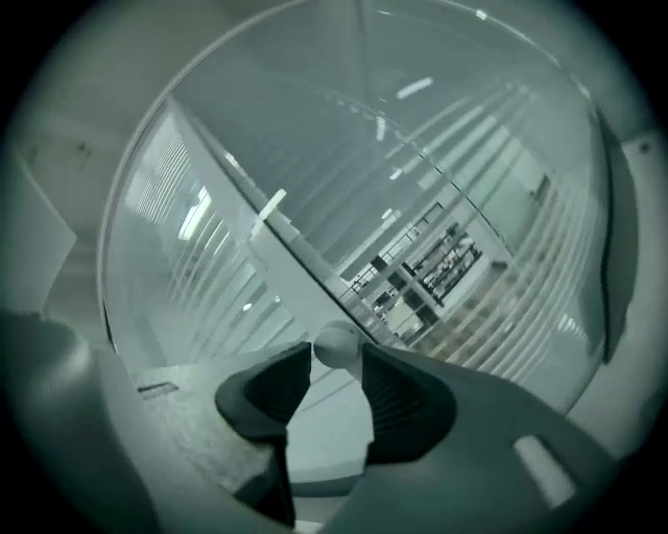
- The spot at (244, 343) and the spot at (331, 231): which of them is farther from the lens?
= spot at (244, 343)
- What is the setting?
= It looks like an indoor space with ceiling lights, seen reflected in or through a large glossy round surface.
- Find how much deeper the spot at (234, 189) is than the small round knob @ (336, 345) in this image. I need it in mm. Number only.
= 37
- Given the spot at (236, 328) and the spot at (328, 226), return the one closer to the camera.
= spot at (328, 226)
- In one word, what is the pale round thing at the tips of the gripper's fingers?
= Knob
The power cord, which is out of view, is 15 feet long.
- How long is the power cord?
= 15 feet
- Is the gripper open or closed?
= The gripper is mostly closed, with only a small gap between its fingertips.
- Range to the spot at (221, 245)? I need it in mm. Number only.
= 168
